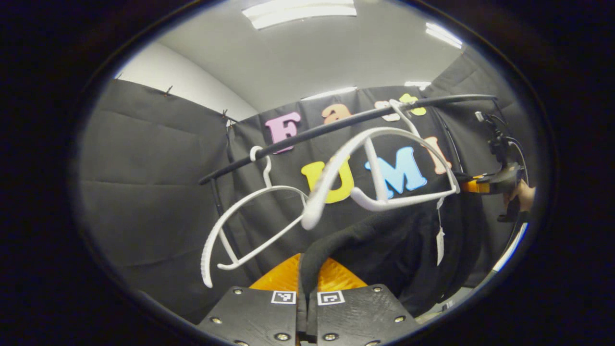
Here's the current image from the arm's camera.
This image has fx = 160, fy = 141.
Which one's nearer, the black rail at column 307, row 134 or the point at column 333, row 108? the black rail at column 307, row 134
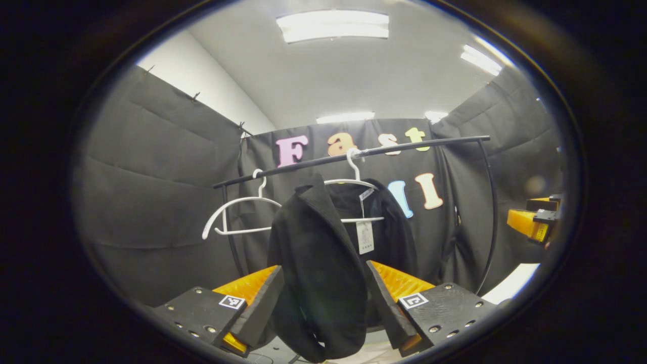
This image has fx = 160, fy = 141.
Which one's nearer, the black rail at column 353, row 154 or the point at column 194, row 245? the black rail at column 353, row 154
